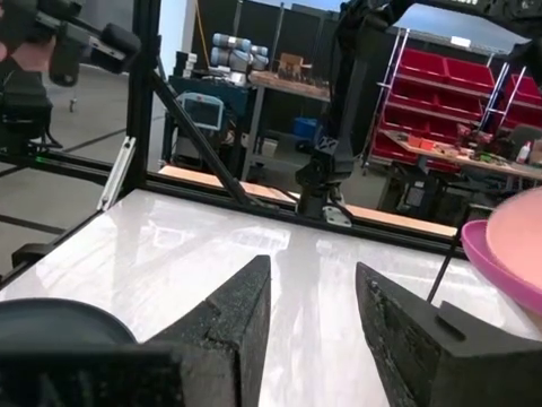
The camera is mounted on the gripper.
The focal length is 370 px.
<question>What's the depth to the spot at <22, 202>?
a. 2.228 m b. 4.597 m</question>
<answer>a</answer>
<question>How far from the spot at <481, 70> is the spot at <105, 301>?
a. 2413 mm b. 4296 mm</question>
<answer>b</answer>
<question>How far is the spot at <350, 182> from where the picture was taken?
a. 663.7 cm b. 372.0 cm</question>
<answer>b</answer>
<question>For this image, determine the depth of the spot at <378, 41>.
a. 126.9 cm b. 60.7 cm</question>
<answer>b</answer>
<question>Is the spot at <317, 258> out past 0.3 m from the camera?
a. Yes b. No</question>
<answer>a</answer>
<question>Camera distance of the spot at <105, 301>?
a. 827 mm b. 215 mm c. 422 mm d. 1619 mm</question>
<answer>c</answer>
